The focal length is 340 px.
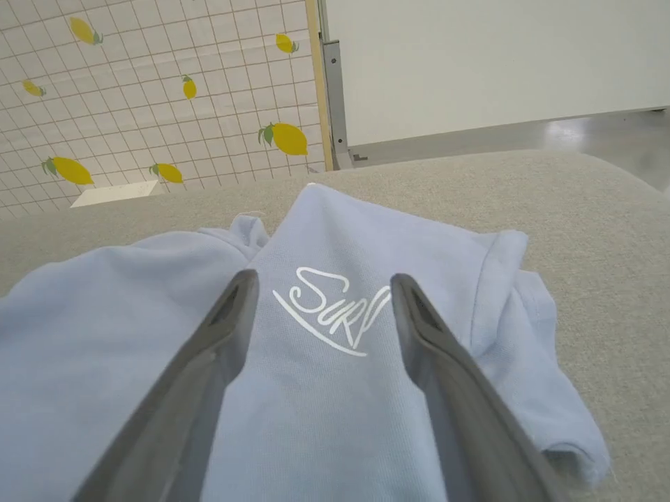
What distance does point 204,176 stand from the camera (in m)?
0.916

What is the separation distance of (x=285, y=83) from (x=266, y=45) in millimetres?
86

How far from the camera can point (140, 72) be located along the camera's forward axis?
0.733 m

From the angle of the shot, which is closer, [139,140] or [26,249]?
[26,249]

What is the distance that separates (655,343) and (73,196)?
3.907 ft

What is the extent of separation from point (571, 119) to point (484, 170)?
38.55 inches

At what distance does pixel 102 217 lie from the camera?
1.222 ft

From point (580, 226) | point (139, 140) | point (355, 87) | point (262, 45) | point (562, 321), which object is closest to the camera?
point (562, 321)

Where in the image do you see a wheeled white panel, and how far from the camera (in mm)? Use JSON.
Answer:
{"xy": [527, 63], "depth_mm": 974}

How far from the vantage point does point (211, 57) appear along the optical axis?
0.729m

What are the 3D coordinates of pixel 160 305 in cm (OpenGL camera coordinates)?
(-11.2, -3.5, -21.5)

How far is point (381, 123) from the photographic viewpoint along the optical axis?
41.32 inches

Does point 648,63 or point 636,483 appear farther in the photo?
point 648,63

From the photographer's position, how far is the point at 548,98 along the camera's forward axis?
1047 millimetres

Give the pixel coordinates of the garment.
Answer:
(75, 335)

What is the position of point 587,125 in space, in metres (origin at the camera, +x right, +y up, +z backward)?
(0.805, 0.402, -1.128)

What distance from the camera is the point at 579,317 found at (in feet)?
0.749

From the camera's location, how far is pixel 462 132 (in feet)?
3.597

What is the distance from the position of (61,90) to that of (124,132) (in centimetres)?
15.3
